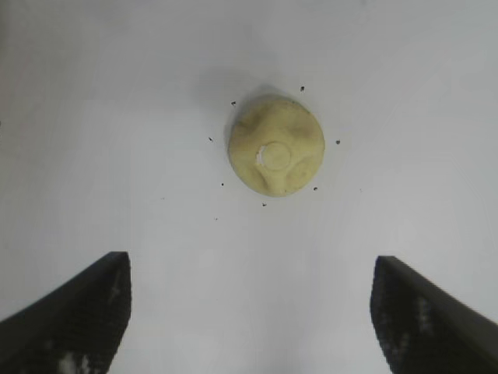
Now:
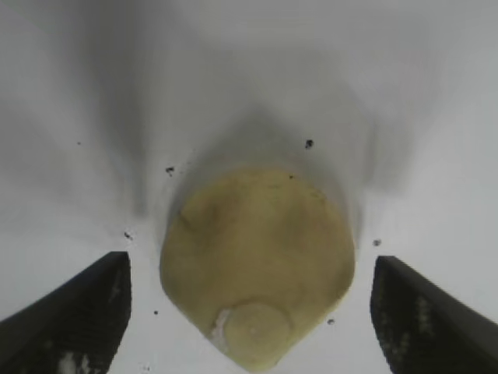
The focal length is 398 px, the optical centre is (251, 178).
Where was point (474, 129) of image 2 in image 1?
[384, 81]
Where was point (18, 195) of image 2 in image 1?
[158, 117]
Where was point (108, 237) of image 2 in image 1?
[201, 139]
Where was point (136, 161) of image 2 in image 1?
[217, 99]
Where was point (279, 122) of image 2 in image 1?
[287, 79]
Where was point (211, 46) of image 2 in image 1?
[255, 42]
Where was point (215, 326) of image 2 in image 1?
[257, 153]
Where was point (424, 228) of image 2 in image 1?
[362, 133]
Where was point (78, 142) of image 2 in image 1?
[189, 90]
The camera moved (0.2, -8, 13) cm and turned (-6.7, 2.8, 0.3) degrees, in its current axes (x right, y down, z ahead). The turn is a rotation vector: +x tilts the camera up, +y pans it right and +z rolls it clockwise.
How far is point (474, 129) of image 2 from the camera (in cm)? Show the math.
Match in image 1: (384, 81)
Lens distortion: small
Without the rotation = (384, 81) rotated by (6.7, -2.8, -0.3) degrees = (366, 31)
Disparity in x = 366 - 474 = -108 px
Pixels from centre = 366 - 251 = 115 px
Depth = (focal length * move right - pixels from centre * move ahead) / disparity = (398 * 0.2 - 115 * 13) / (-108) = (79.6 - 1495) / (-108) = -1415.4 / (-108) = 13.1 cm
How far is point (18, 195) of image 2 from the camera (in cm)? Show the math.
Match in image 1: (158, 117)
Lens distortion: small
Without the rotation = (158, 117) rotated by (6.7, -2.8, -0.3) degrees = (134, 68)
Disparity in y = 68 - 195 = -127 px
Pixels from centre = 68 - 178 = -110 px
Depth = (focal length * move down - pixels from centre * move ahead) / disparity = (398 * (-8) - (-110) * 13) / (-127) = (-3184 - (-1430)) / (-127) = -1754 / (-127) = 13.8 cm
